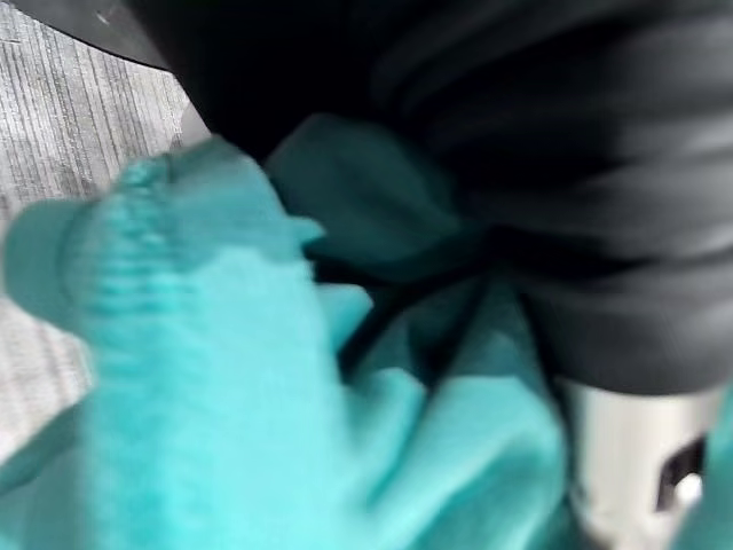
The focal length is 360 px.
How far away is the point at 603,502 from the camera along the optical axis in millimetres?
77

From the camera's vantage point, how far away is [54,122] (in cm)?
40.0

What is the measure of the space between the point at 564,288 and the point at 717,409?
0.04m

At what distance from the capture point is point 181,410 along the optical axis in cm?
6.5

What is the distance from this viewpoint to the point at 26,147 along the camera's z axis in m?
0.39

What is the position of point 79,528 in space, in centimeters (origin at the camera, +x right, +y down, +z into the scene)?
(-5.1, 4.0, 6.0)

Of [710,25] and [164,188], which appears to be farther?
[164,188]

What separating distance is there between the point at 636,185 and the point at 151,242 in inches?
3.72

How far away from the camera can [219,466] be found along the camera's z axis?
6.4 centimetres

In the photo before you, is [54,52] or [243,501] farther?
[54,52]

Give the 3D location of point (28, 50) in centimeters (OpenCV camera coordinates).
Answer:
(-38.5, -27.0, 38.5)

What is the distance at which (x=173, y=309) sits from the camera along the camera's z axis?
0.255 feet

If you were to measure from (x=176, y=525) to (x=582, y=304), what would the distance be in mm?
87

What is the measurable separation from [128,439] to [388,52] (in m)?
0.07

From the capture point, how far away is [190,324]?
78 millimetres

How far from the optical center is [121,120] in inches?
17.37

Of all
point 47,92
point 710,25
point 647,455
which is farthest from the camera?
point 47,92
